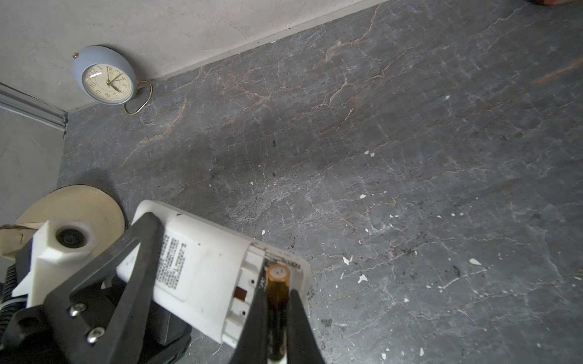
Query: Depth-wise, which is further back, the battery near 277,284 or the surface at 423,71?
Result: The surface at 423,71.
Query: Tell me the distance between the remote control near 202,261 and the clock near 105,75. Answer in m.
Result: 0.410 meters.
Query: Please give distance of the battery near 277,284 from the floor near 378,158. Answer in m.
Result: 0.226 meters.
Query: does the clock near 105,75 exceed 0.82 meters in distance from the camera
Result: No.
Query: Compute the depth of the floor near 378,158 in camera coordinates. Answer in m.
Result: 0.259 meters.
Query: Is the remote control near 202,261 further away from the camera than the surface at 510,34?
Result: No.
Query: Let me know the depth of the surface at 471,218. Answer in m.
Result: 0.219 meters.
